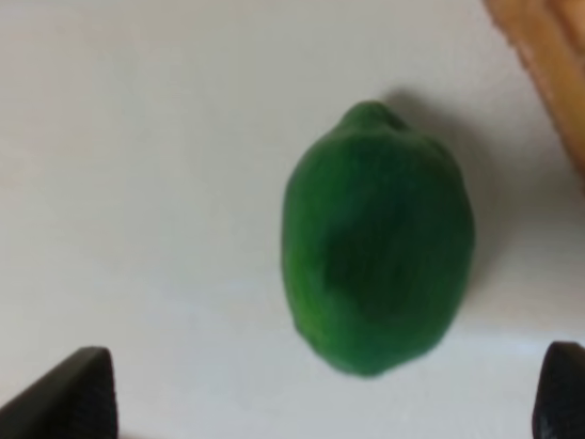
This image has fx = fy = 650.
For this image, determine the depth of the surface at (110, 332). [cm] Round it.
Around 24 cm

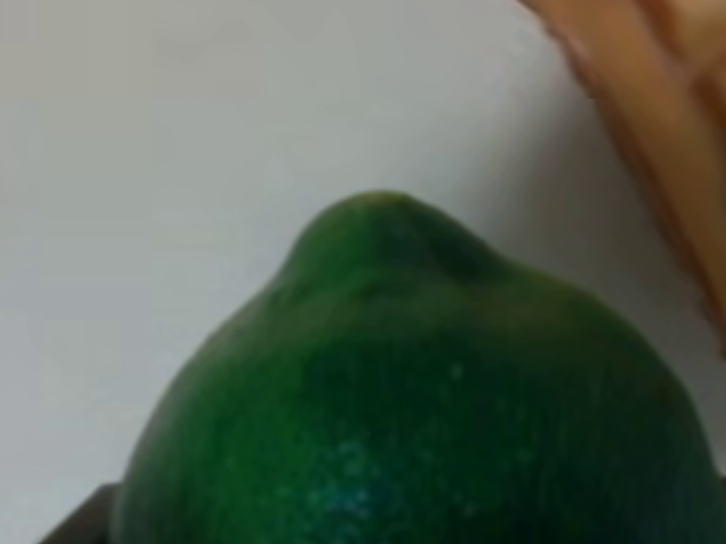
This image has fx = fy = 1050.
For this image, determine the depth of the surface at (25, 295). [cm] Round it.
Around 18 cm

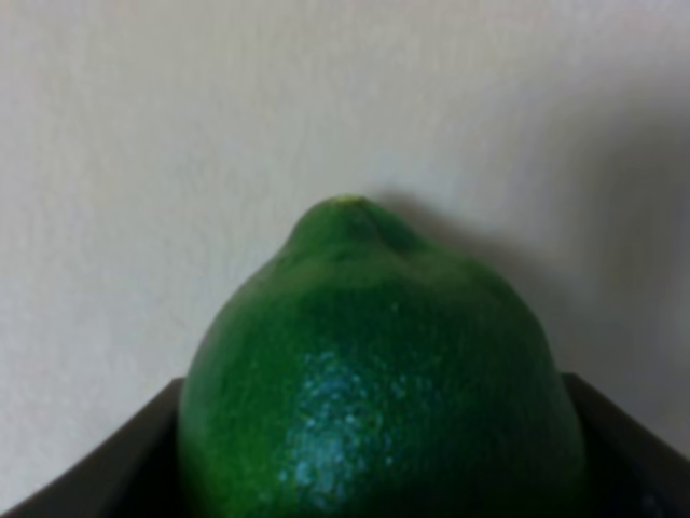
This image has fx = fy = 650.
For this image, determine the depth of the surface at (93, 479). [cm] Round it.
Around 8 cm

